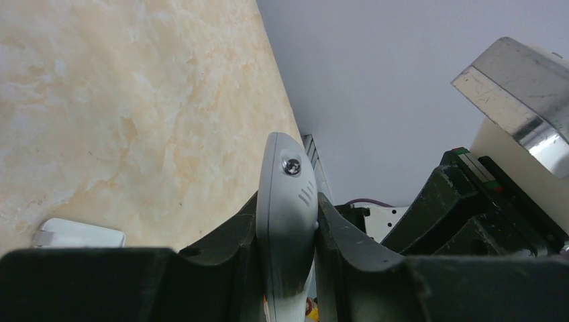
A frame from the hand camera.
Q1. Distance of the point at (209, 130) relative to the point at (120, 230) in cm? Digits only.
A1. 16.7

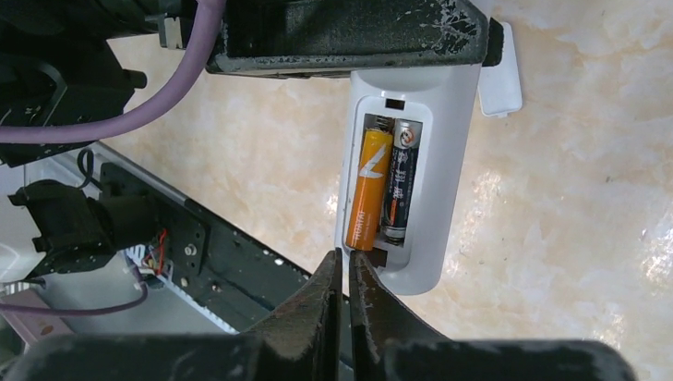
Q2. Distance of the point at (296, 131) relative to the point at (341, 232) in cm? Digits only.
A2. 23.5

